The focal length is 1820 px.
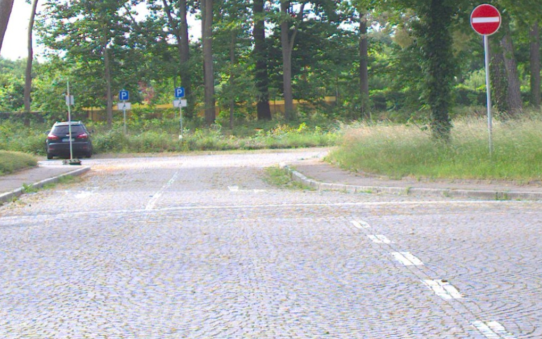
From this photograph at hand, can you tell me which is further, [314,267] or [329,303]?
[314,267]

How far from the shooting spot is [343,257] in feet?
60.3

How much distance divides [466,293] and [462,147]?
23014 mm

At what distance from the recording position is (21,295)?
15.3m

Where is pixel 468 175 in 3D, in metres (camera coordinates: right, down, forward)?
(3.80, 0.11, 35.18)

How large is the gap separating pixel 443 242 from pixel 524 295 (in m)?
5.71

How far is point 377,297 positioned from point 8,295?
3.25 metres

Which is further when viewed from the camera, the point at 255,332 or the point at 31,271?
the point at 31,271

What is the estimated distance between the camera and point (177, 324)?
1290 cm

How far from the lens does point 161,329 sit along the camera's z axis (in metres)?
12.6

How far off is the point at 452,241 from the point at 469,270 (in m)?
3.53

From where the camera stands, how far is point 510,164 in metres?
34.4

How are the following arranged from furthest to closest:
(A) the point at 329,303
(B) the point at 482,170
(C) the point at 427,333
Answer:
(B) the point at 482,170 > (A) the point at 329,303 > (C) the point at 427,333

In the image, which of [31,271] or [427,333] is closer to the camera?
[427,333]

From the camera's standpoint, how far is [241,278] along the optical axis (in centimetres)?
1625

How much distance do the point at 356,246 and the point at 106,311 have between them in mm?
6379

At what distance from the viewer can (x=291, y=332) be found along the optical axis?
12306 millimetres

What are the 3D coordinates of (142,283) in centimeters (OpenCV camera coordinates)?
(-113, 100, 1603)

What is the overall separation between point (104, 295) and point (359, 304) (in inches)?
93.6

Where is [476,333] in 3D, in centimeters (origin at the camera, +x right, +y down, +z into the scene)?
(135, 107, 1203)

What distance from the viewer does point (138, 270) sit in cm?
1733

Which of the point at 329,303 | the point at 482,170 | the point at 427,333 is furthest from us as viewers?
the point at 482,170

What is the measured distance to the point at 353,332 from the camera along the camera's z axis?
39.8 feet
